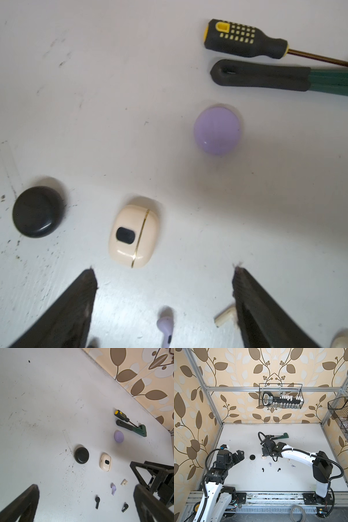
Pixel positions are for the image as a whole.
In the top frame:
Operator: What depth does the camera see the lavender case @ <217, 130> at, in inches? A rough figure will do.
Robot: About 8 inches.
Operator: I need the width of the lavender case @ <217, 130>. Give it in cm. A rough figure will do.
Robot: About 5 centimetres.
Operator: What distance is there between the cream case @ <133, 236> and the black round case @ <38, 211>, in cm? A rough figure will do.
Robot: About 10 centimetres.
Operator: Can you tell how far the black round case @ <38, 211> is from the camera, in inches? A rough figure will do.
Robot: About 8 inches.
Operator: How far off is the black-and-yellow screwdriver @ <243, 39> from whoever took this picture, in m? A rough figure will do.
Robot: About 0.21 metres.
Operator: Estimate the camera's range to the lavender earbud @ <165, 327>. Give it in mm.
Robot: About 185 millimetres.
